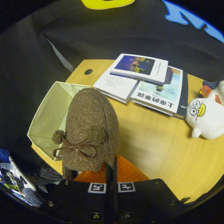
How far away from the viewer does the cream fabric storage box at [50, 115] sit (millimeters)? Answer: approx. 396 mm
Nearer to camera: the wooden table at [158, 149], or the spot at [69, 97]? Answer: the wooden table at [158, 149]
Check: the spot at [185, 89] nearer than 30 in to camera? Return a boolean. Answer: true
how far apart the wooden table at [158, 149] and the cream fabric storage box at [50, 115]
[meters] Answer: approx. 0.48 m
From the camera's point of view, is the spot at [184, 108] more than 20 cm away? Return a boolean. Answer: true
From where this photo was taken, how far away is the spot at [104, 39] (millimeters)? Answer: approx. 493 mm
